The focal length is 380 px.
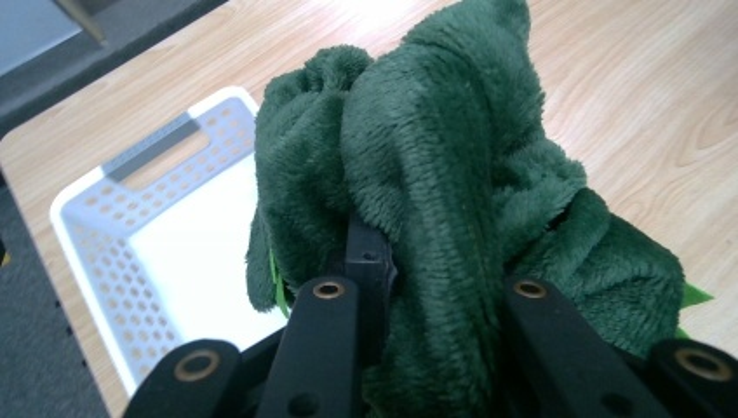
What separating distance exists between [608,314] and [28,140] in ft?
1.728

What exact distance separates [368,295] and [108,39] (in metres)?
1.518

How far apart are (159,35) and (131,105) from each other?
1012 millimetres

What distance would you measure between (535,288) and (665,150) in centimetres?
35.8

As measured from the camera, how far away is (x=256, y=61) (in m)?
0.410

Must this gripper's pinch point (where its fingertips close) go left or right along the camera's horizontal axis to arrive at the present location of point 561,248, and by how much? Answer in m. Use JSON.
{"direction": "right", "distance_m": 0.038}

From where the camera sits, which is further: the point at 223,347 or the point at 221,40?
the point at 221,40

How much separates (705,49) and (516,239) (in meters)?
0.438

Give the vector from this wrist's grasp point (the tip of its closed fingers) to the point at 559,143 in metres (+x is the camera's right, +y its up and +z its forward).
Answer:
(0.167, 0.066, 0.234)

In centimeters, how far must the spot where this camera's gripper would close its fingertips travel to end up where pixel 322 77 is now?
5.5

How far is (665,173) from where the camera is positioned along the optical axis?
0.329m

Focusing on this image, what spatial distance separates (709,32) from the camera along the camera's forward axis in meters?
0.378

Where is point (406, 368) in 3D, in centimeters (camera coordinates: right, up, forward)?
(0.8, -3.3, 7.6)

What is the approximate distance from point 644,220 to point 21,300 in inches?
52.18

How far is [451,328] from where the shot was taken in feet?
0.233

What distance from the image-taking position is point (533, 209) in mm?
98

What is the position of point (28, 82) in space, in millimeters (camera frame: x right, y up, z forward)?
(-1055, 391, 1166)

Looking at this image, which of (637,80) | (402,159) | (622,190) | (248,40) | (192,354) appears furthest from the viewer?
(248,40)

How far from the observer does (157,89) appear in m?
0.408

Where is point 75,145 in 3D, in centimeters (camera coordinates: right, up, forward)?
(-30.4, 6.6, 39.0)

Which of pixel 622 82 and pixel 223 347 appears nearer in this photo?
pixel 223 347

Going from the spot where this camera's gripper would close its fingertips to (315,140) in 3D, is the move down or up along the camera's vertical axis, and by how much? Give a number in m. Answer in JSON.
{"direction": "up", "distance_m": 0.023}

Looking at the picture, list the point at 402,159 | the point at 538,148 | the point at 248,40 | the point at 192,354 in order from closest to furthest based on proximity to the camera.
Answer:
the point at 192,354 < the point at 402,159 < the point at 538,148 < the point at 248,40

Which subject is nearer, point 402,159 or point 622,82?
point 402,159

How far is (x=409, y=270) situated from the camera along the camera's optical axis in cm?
8.1

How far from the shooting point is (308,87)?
12.7cm

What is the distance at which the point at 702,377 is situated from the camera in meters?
0.055
